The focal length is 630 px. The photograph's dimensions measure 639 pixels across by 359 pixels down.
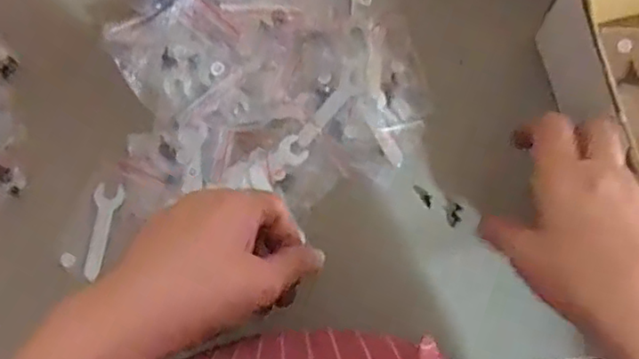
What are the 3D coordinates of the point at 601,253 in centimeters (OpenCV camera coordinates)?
(13.5, 3.6, 30.2)

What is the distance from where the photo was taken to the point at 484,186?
44.7cm

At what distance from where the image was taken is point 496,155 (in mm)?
450

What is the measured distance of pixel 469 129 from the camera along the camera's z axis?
456 mm

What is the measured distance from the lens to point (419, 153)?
17.83 inches

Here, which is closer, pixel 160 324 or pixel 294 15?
pixel 160 324

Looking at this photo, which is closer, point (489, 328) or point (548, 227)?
point (548, 227)

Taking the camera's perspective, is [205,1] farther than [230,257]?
Yes

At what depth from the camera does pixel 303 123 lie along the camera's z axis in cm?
46.0

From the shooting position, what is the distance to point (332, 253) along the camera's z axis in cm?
44.5

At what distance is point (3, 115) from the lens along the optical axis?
476 millimetres

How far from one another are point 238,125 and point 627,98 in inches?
10.90

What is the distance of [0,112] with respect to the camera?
18.74 inches

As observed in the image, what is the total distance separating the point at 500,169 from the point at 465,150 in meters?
0.028

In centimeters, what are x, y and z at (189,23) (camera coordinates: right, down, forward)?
(-9.5, -11.4, 46.0)

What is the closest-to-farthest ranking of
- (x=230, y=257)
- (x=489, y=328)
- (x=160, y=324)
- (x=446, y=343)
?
(x=160, y=324) → (x=230, y=257) → (x=446, y=343) → (x=489, y=328)

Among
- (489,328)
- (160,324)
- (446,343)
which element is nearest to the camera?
(160,324)

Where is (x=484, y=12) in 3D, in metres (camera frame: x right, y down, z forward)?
(0.123, -0.125, 0.472)

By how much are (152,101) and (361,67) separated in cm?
15.2

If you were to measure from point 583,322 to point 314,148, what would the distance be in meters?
0.220

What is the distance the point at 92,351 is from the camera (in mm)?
272

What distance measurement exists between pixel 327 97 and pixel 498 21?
0.467ft

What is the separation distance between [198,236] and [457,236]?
20.4 centimetres
